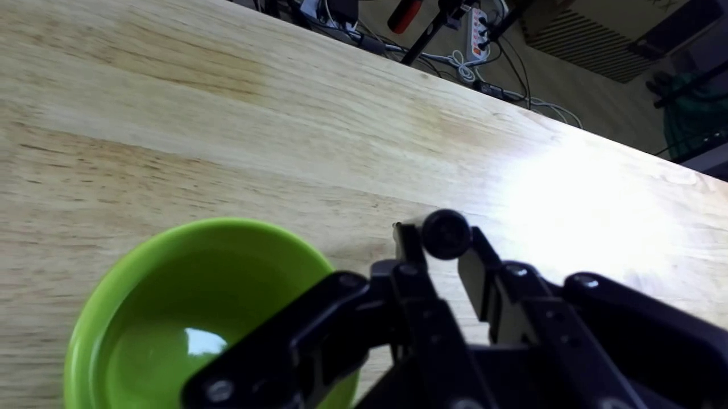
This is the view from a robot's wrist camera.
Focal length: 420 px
Is the distance from the camera to pixel 568,329 smaller than the distance from the camera to pixel 540,159?
(A) No (B) Yes
B
Which one is closer up, pixel 513,49 or pixel 592,261?
(A) pixel 513,49 (B) pixel 592,261
B
Identify whichever of pixel 482,191 and pixel 363,46 lies farther from the camera.
(A) pixel 482,191 (B) pixel 363,46
B
